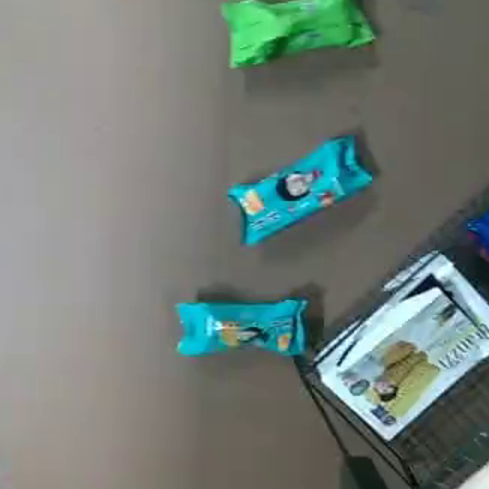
Looking at the wrist camera feed, what's the up/down separation between the green bag located at (269, 30) and the gripper's pointing line (centimetres)? Tell me briefly. Answer: 20.6 centimeters up relative to the gripper axis.
In the wrist-mounted camera's frame, is an up or a down shift needed to point at the teal-blue crinkly chip bag located at (329, 173)? Answer in a sentence. Answer: It has to go up to point at the teal-blue crinkly chip bag located at (329, 173).
What is the remaining forward travel for the fingers to reach the teal-blue crinkly chip bag located at (329, 173) (centimetres)? Tell me briefly. Answer: Around 37.6 centimeters to go.
Compute the lateral displacement of the green bag located at (269, 30) from the center of the fingertips. (Unit: centimetres) Tell me briefly. Answer: Looks like 6.0 centimeters right.
How far are you from the teal chip bag located at (215, 326)? Measure from the fingertips. (Unit: centimetres) Tell me briefly. Answer: approx 39.0 centimeters
side-to-side offset of the teal-blue crinkly chip bag located at (329, 173) from fingertips
(Unit: centimetres) Tell me briefly. Answer: 11.7 centimeters right, roughly.
